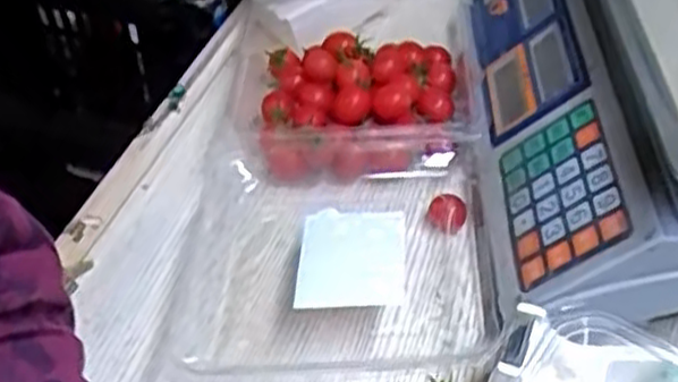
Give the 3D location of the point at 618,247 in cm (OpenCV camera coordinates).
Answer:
(14.3, 2.9, 41.0)

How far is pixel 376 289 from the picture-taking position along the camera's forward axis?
45.7cm

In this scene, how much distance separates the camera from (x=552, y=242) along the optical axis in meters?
0.45

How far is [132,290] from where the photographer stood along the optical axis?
530mm

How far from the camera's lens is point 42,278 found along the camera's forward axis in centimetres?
32.7

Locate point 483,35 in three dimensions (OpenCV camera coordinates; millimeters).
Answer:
(122, -131, 683)

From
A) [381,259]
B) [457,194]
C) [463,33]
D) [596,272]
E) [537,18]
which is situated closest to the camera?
[596,272]

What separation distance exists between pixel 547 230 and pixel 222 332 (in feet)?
0.67

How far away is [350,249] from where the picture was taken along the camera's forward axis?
489 millimetres

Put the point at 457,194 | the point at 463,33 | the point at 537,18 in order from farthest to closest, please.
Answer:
the point at 463,33
the point at 537,18
the point at 457,194

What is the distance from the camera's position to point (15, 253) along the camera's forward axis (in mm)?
328

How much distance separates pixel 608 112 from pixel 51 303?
34.3 centimetres

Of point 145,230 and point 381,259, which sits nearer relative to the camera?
point 381,259

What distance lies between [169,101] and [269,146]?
102 mm

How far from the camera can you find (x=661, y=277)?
410 mm

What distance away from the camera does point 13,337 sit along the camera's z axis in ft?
1.00

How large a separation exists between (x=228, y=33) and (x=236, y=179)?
0.22m

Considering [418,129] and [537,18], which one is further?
[537,18]

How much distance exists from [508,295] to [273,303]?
0.14 meters

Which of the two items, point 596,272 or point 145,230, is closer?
point 596,272

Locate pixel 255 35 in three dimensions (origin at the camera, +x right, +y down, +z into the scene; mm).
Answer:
(-73, -137, 725)

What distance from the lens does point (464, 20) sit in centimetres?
70.4

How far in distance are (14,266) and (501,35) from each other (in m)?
0.44
